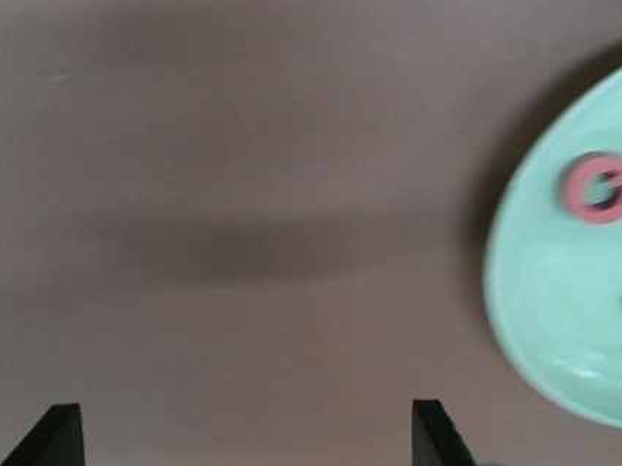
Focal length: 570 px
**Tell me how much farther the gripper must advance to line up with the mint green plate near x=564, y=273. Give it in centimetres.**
roughly 10.5 centimetres

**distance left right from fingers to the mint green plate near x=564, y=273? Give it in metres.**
right: 0.145 metres

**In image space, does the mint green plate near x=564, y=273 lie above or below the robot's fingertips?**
above

